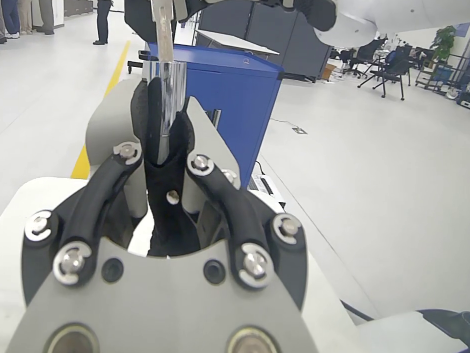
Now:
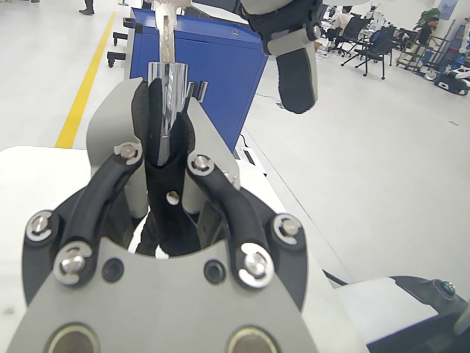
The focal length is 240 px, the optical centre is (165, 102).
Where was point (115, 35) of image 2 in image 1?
[129, 63]
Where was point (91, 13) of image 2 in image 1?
[105, 43]
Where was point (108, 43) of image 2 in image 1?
[123, 71]
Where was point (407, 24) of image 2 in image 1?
[423, 42]
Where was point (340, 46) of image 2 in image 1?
[355, 67]
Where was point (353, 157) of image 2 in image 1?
[376, 183]
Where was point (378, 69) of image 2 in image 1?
[397, 90]
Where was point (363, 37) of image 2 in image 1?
[378, 58]
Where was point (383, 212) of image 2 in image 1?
[411, 241]
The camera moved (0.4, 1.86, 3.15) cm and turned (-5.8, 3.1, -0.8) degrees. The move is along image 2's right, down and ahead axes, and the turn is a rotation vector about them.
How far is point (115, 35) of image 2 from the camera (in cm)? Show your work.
Same point in image 1: (129, 63)
Lens distortion: small
Corrected for the turn = (129, 63) rotated by (5.8, -3.1, 0.8) degrees = (115, 36)
Disparity in y = 36 − 35 = 1 px, too small to triangulate
Depth by eye ≈ 329.7 cm
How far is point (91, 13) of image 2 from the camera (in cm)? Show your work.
Same point in image 1: (105, 43)
Lens distortion: small
Corrected for the turn = (105, 43) rotated by (5.8, -3.1, 0.8) degrees = (90, 14)
Disparity in x = 90 − 91 = -1 px, too small to triangulate
Depth by eye ≈ 466.2 cm
